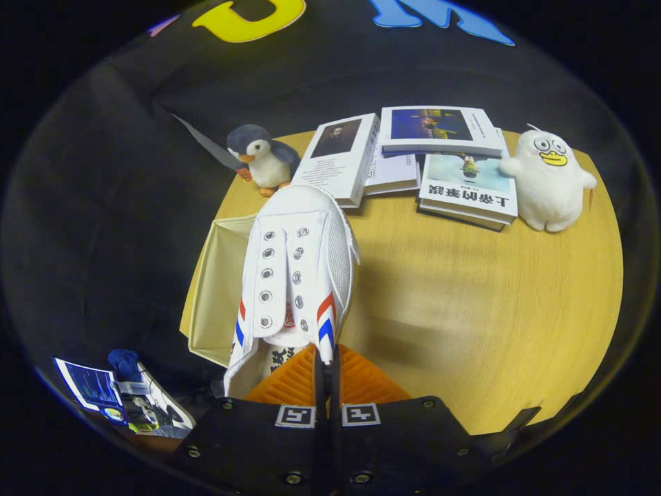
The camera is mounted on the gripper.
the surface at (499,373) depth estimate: 0.235 m.
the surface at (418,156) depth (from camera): 0.378 m.
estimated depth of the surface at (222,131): 0.802 m.
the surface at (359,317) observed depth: 0.384 m.
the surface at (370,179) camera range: 0.413 m.
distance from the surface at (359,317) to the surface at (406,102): 0.654 m.
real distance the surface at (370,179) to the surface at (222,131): 0.816 m.
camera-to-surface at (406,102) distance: 0.492 m.
